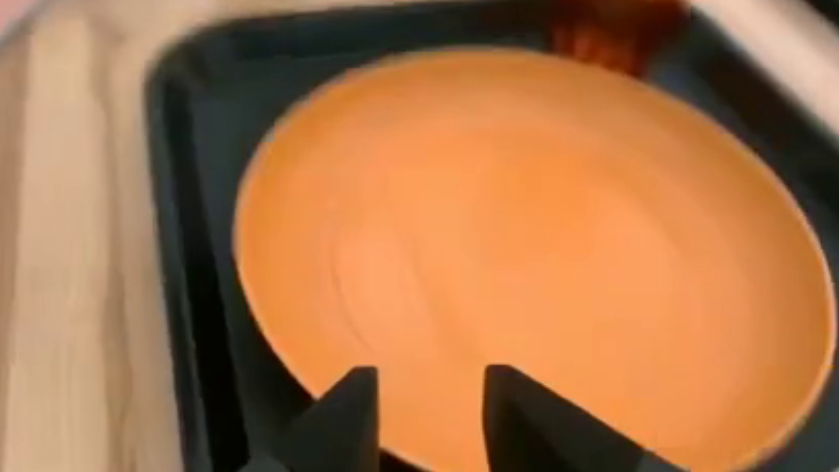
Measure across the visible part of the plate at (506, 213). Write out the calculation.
Physical size ≈ 24.2 cm
Edges: (239, 277), (822, 256)
Size in pixels = √((822 − 239)² + (277 − 256)²) = 583 px
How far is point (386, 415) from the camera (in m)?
0.240
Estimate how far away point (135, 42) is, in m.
0.414
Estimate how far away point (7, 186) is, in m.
0.333
